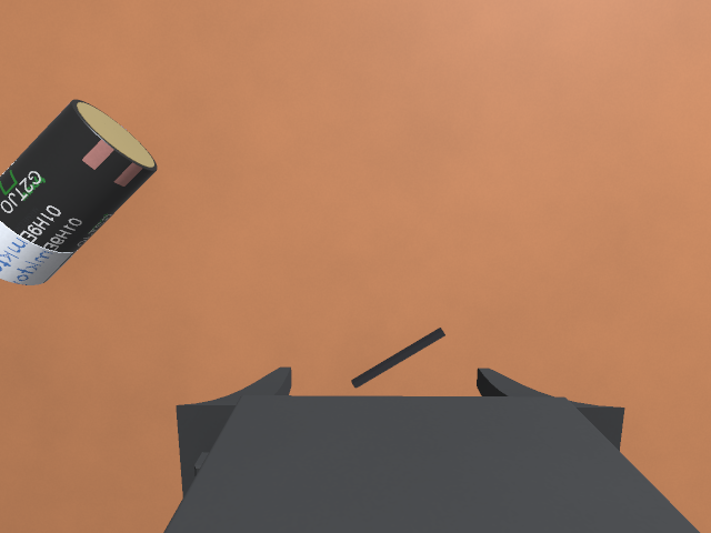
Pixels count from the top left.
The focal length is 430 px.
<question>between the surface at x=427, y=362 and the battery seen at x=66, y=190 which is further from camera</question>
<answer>The surface at x=427, y=362 sits farther back.</answer>
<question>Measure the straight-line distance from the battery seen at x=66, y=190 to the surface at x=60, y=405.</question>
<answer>The distance is about 9.9 cm.</answer>
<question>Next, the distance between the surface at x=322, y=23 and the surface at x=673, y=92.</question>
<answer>It comes to 13.8 cm.</answer>
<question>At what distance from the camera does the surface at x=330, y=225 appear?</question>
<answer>Looks like 17.3 cm.</answer>
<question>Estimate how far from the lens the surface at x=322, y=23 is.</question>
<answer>It's 16.3 cm away.</answer>
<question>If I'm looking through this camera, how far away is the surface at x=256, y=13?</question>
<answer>Around 16.3 cm.</answer>
